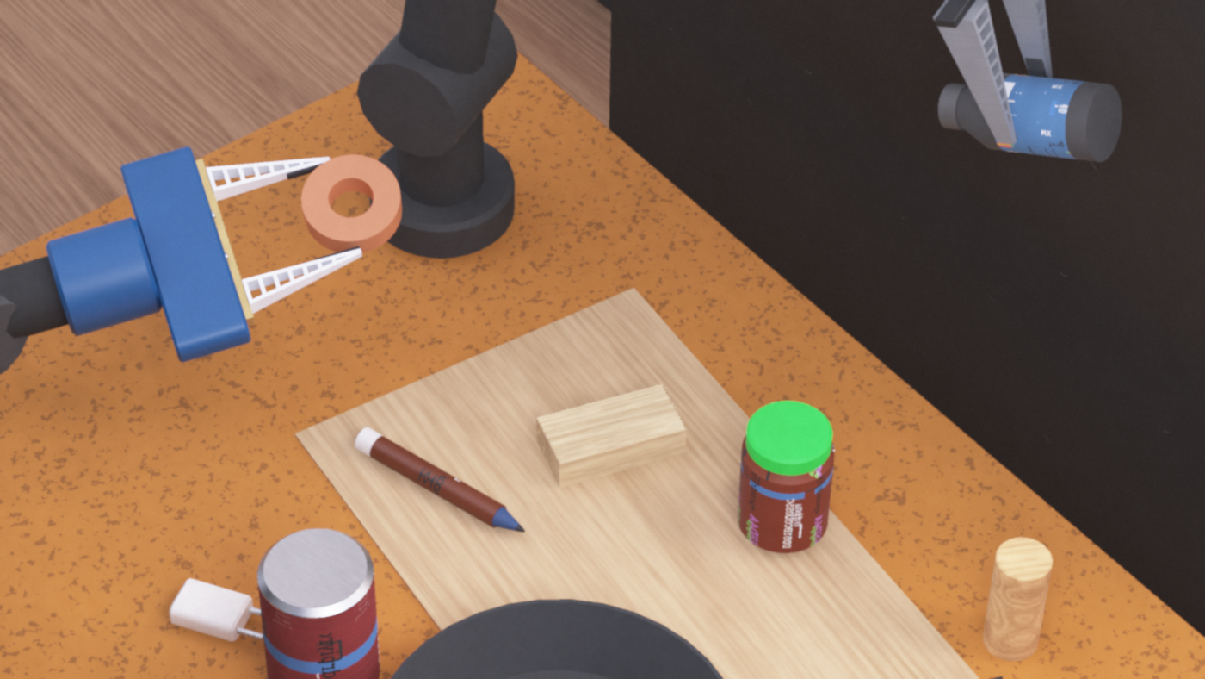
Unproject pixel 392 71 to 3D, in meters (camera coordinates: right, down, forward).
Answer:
(-0.150, -0.191, 2.231)

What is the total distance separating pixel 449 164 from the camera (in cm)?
230.1

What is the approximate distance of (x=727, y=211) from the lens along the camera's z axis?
8.697 ft

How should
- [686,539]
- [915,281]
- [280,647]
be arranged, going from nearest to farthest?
[280,647]
[686,539]
[915,281]

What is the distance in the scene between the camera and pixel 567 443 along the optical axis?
2.174 metres

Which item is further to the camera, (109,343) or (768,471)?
(109,343)

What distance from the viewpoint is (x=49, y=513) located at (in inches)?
85.08

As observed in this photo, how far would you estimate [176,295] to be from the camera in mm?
2156

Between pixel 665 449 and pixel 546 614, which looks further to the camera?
pixel 665 449

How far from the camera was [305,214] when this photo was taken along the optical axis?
7.181 feet

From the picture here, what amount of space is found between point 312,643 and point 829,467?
37.0cm

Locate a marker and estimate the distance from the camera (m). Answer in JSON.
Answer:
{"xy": [435, 480], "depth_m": 2.162}

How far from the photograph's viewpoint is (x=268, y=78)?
3.556 m

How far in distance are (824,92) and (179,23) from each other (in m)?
1.362

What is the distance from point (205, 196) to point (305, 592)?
0.352 m

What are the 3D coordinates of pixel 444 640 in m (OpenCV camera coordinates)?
(-0.103, 0.196, 2.031)

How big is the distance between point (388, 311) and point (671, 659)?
40.7 cm

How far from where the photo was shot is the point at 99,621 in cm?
209.5
